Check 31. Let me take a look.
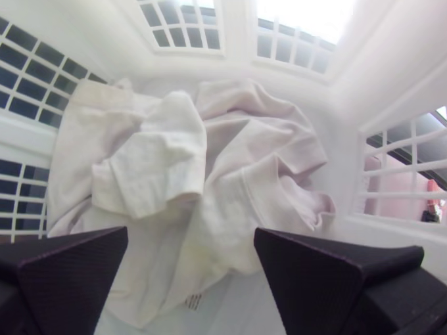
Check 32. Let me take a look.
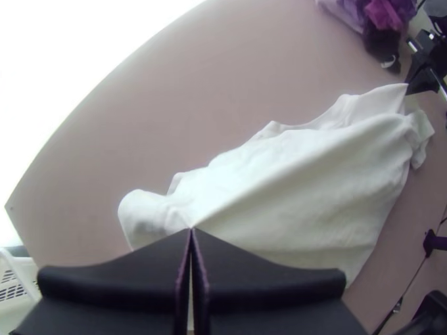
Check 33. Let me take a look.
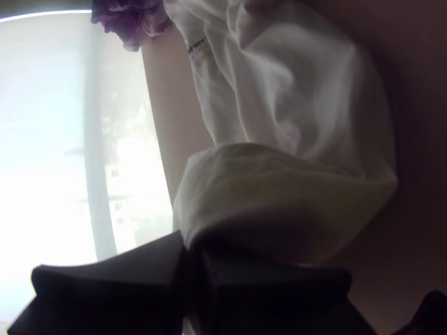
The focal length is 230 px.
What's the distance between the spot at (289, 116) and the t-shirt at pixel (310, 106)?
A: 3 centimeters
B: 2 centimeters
B
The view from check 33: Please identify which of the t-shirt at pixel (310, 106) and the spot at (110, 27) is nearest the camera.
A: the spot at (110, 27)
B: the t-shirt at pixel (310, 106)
B
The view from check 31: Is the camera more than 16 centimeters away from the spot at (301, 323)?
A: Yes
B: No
B
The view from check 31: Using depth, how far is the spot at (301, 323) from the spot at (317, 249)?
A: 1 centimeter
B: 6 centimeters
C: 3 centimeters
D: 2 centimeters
C
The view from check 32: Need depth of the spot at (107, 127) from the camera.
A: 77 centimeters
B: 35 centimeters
B
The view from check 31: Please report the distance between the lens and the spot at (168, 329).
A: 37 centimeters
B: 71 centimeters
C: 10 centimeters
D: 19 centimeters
D
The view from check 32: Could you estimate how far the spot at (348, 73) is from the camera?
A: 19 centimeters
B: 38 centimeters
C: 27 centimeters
B
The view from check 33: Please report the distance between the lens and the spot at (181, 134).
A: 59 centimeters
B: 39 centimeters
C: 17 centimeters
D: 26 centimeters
B
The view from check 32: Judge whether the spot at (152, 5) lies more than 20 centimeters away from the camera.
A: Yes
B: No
A
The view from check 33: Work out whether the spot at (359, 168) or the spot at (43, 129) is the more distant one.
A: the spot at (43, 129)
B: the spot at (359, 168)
A
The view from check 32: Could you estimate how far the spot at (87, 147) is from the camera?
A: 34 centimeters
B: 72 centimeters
A
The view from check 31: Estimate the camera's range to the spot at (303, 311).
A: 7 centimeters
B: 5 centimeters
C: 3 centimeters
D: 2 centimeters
A
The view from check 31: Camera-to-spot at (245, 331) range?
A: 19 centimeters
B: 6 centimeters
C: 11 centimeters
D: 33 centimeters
A
